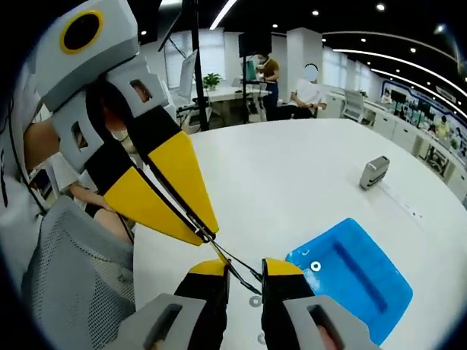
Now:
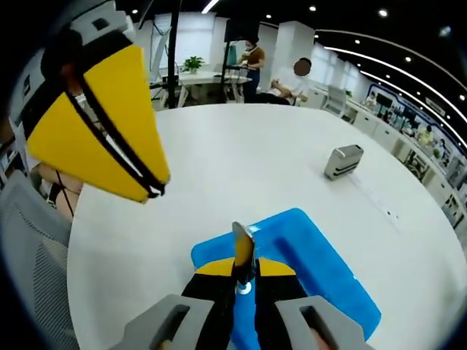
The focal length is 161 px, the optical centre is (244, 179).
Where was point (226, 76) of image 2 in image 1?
[247, 91]
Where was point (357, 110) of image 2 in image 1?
[375, 111]
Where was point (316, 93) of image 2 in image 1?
[333, 99]
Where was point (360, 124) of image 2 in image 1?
[380, 126]
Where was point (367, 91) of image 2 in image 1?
[381, 89]
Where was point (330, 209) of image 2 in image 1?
[367, 216]
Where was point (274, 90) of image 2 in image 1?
[295, 101]
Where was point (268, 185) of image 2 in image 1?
[318, 200]
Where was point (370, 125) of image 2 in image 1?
[389, 126]
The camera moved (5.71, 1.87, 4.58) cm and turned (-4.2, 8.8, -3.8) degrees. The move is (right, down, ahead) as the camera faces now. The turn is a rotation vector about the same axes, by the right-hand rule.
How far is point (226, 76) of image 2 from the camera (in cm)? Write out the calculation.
Match in image 1: (247, 91)
Lens distortion: too large to triangulate
Estimated depth ≈ 174.1 cm
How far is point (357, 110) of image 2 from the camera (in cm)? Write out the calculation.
Match in image 1: (375, 111)
Lens distortion: too large to triangulate
Estimated depth ≈ 176.4 cm
